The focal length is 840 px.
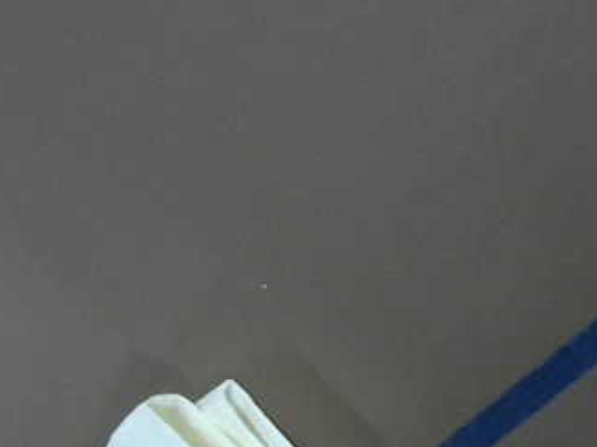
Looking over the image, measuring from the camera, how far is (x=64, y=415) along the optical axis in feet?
1.004

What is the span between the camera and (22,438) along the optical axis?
1.031ft

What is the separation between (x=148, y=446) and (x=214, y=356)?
0.036m

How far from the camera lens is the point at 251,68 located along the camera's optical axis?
0.867ft

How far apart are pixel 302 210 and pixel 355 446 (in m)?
0.075

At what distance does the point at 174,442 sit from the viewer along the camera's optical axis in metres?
0.282

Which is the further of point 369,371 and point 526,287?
point 369,371

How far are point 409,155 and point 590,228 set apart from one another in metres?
0.056

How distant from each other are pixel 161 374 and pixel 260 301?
0.147 ft

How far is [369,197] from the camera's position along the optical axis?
257mm

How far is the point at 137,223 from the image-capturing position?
11.27 inches

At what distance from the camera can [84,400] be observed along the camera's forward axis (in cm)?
30.3

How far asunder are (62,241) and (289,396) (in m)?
0.095

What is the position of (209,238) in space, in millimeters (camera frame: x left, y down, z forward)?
(29, 5, 278)

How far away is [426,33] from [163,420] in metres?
0.149

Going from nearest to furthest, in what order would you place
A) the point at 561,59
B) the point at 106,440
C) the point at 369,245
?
the point at 561,59 < the point at 369,245 < the point at 106,440

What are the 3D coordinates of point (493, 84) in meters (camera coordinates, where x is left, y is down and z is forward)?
(-0.056, -0.040, 0.239)

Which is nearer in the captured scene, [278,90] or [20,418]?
[278,90]

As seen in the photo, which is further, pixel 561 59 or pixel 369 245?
pixel 369 245

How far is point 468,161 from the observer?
244 millimetres

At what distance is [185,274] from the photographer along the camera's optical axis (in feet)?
0.926

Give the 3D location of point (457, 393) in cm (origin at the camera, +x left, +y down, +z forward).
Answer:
(-4.8, 5.1, 25.5)

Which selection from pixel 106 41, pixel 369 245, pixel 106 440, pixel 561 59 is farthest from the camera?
pixel 106 440
